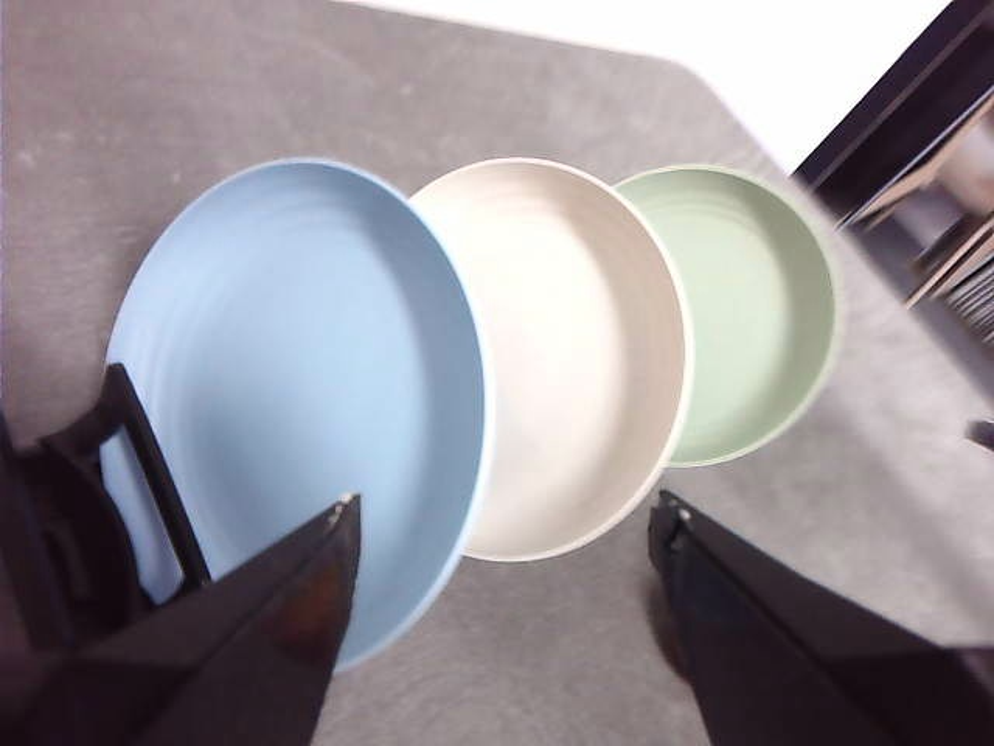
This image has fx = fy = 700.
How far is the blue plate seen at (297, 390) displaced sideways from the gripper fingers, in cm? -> Left 9.2cm
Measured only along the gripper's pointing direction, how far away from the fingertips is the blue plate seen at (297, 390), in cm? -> 16.9cm
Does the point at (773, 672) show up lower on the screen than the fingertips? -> Yes
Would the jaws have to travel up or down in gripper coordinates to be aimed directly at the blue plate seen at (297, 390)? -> Down
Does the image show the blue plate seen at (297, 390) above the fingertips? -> Yes
